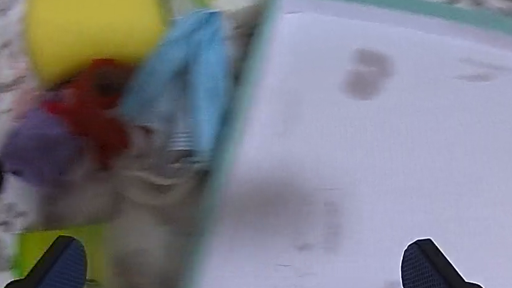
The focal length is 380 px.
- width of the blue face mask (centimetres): 5.1
